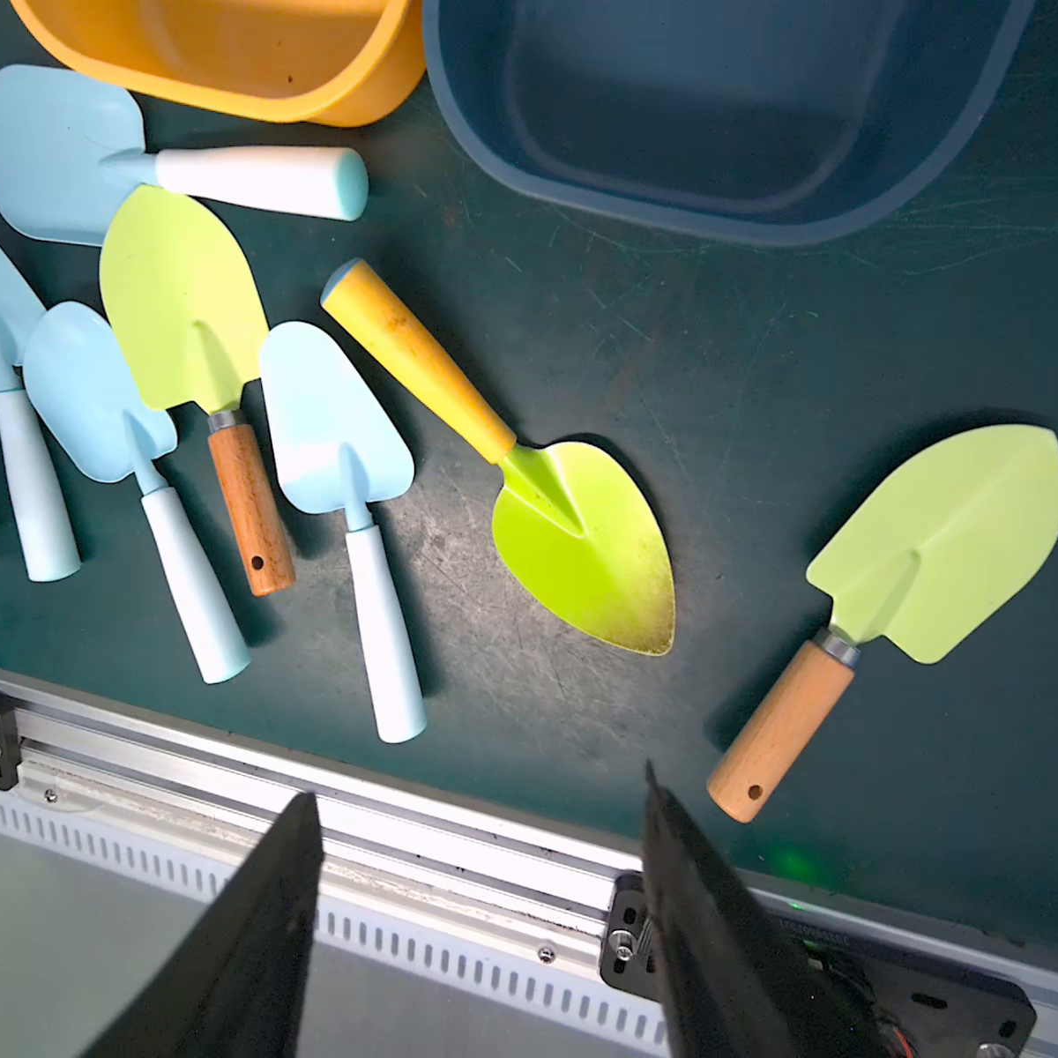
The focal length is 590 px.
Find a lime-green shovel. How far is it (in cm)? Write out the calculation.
Pixel: (948, 538)
Edges: (823, 548), (925, 663)
Apparent size = sqrt((925 - 823)**2 + (663 - 548)**2) = 154 px
Actual size ~ 6.9 cm
Distance = focal length * actual size / apparent size = 590 * 6.9 / 154 = 26.4 cm
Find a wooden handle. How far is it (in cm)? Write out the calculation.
Pixel: (800, 699)
Edges: (723, 810), (831, 656)
Apparent size = sqrt((831 - 723)**2 + (810 - 656)**2) = 188 px
Actual size ~ 8.1 cm
Distance = focal length * actual size / apparent size = 590 * 8.1 / 188 = 25.4 cm
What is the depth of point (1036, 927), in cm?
28.5
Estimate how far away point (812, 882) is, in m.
0.307
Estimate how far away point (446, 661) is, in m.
0.321
